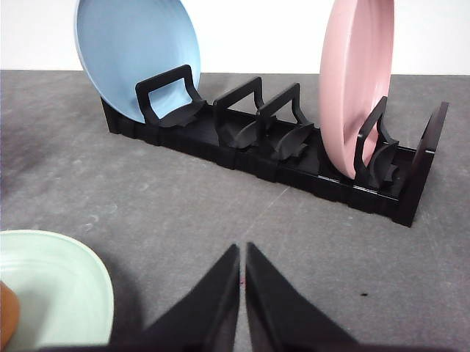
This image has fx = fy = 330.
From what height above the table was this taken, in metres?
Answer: The camera is at 0.211 m.
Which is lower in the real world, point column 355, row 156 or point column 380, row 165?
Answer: It's point column 380, row 165.
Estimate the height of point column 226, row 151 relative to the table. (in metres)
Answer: Its height is 0.022 m.
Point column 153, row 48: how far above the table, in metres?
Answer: Its height is 0.099 m.
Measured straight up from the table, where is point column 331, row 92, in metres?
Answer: Its height is 0.121 m.
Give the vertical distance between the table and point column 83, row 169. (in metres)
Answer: Its height is 0.000 m.
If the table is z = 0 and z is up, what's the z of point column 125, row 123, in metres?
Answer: Its height is 0.020 m.
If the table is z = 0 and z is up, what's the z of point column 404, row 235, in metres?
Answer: It's 0.000 m up.
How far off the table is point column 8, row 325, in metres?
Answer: It's 0.023 m up.
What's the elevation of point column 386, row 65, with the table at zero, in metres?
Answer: It's 0.096 m up.
